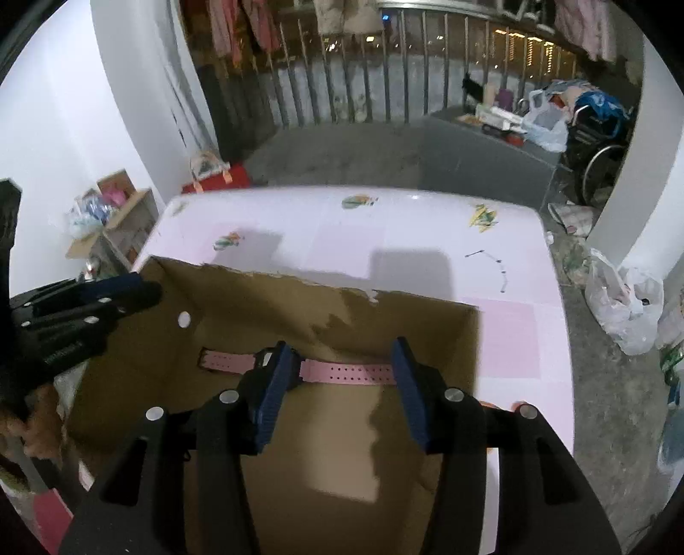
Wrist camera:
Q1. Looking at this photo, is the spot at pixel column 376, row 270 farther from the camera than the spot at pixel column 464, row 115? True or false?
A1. false

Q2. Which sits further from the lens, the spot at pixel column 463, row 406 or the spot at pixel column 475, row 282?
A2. spot at pixel column 475, row 282

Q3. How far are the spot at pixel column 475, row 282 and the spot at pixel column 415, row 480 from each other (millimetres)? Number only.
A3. 223

